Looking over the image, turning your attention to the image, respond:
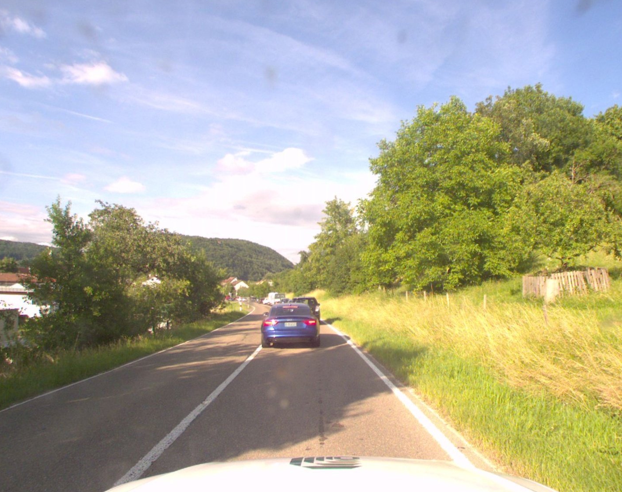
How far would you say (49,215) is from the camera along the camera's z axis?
14315 millimetres

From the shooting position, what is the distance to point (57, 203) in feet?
47.2

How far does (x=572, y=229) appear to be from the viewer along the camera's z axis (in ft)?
54.5

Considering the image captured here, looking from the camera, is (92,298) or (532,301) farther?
(532,301)

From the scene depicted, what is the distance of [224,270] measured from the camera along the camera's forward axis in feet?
109

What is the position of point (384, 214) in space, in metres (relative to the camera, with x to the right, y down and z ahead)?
(4.14, -1.67, 24.27)

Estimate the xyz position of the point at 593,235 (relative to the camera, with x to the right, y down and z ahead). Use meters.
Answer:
(9.99, -0.34, 15.02)

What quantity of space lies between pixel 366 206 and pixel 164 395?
2071 centimetres

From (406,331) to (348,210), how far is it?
45.9m

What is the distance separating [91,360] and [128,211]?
21.0m

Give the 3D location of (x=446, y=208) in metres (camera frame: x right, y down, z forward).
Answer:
(7.99, -2.10, 25.42)

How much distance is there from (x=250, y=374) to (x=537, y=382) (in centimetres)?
521

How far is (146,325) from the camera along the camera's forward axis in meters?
19.0

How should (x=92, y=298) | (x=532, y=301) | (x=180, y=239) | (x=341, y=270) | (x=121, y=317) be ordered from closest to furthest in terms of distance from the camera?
(x=92, y=298) → (x=121, y=317) → (x=532, y=301) → (x=180, y=239) → (x=341, y=270)

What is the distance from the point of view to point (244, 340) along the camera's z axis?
51.0ft

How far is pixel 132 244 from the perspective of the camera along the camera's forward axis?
23.2 metres

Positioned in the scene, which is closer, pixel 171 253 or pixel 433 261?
pixel 433 261

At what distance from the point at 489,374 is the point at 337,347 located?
6516mm

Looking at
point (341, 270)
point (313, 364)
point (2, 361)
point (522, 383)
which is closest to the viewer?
point (522, 383)

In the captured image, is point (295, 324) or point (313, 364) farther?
point (295, 324)

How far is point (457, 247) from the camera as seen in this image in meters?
22.8

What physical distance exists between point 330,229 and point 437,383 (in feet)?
179

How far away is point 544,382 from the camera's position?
18.9 feet
